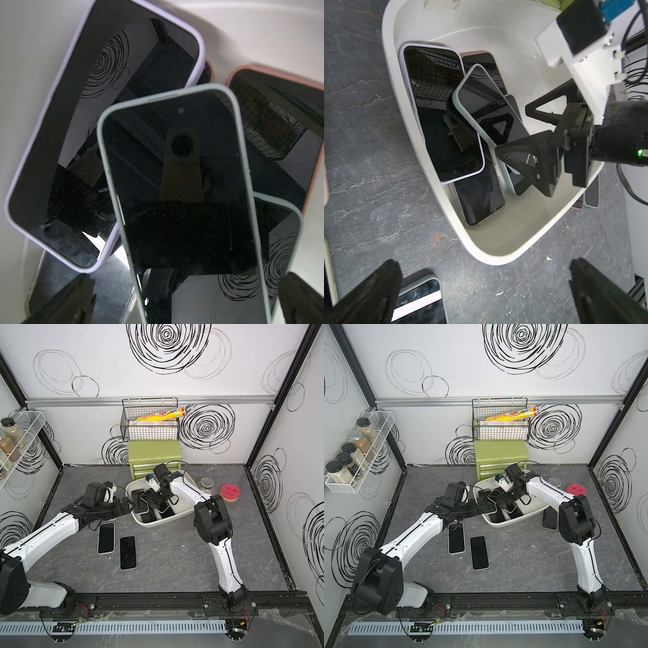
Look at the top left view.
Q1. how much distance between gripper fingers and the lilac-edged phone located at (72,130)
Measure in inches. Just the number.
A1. 4.3

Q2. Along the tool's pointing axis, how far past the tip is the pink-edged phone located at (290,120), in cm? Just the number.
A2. 6.4

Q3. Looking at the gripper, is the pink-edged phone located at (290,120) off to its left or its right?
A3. right

